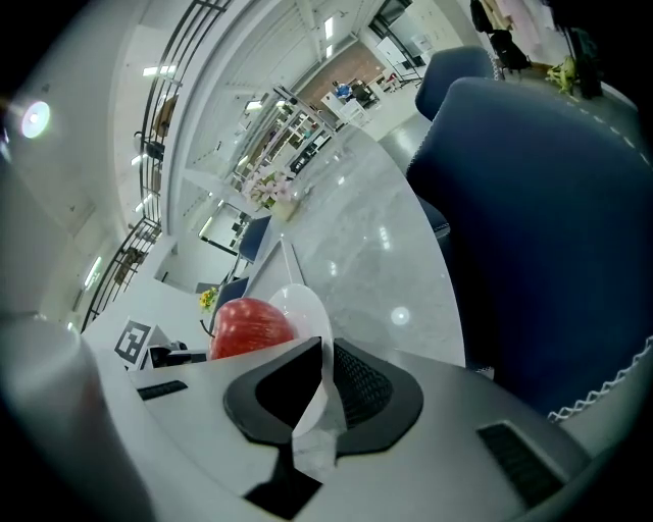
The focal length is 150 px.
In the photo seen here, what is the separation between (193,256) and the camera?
4.132 metres

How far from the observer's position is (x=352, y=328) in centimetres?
17.2

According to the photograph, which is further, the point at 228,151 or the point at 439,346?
the point at 228,151

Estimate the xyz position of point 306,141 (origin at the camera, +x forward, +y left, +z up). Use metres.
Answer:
(2.000, 0.324, 1.920)

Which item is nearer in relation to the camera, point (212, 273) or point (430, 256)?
point (430, 256)

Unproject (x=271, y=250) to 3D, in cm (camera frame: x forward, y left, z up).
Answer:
(42.8, 16.0, 4.3)

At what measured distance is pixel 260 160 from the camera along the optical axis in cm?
216.0

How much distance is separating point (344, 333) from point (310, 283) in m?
0.118

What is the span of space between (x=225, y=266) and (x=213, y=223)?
7.265 feet

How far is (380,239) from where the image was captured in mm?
198

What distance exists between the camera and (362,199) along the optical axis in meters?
0.265

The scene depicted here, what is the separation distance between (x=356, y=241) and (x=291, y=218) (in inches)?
14.80

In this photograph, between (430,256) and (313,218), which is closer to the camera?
(430,256)

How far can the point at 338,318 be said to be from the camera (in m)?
0.195

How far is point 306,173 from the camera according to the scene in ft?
2.280

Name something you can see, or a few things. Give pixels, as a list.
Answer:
- apple (250, 326)
- plate (305, 312)

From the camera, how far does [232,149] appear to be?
1883 mm

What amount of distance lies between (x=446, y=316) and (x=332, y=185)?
15.77 inches
